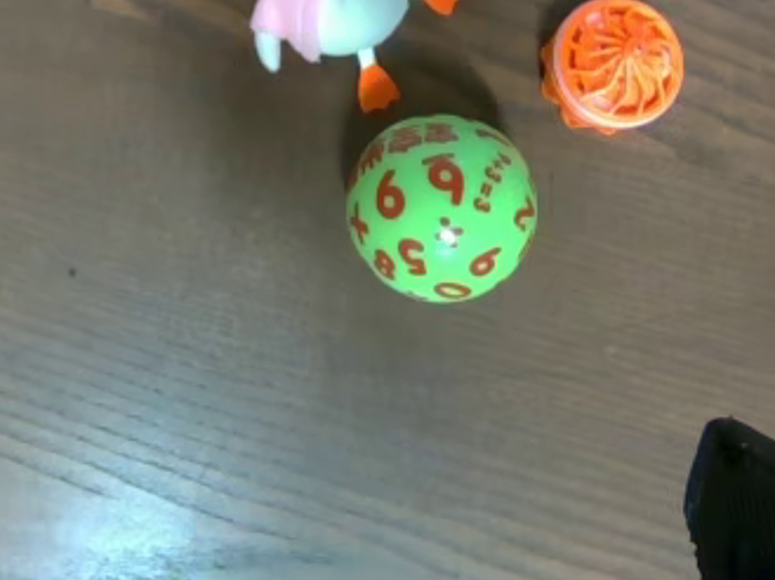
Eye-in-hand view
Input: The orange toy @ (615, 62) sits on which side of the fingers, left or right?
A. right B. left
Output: A.
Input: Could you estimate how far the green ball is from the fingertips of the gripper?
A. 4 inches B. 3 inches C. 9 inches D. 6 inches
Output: D.
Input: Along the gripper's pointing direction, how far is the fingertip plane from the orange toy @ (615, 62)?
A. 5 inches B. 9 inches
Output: B.
